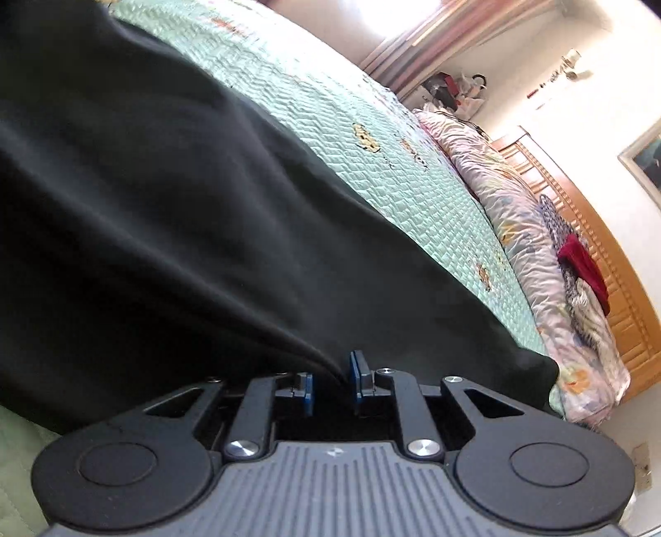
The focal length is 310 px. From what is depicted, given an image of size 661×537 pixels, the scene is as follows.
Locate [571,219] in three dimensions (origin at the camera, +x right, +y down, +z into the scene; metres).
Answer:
(1.276, -0.353, 1.265)

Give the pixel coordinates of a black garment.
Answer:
[165, 215]

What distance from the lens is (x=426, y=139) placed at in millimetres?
1247

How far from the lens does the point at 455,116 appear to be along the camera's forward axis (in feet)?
7.060

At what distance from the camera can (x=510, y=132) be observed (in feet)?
5.621

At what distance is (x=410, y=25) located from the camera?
1.703 m

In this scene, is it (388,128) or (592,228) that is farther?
(592,228)

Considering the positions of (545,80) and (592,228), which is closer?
(592,228)

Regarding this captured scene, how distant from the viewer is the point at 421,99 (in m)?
2.076

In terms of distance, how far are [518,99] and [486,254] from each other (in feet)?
6.853

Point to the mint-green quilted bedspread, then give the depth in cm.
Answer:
[372, 157], 49.5 cm

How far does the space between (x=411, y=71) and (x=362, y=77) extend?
1.265m

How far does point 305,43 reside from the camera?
83.5 centimetres

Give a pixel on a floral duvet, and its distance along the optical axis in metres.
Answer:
[512,215], 1.011 metres

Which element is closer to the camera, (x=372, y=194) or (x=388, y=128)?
(x=372, y=194)

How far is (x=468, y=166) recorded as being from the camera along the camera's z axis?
123.8 cm

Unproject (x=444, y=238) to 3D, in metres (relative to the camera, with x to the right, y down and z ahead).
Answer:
(0.199, -0.084, 0.527)

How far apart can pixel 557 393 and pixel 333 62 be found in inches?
51.65

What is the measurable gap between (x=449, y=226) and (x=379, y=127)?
31.0cm

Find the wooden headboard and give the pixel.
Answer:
(612,256)

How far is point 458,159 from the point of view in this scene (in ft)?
4.236
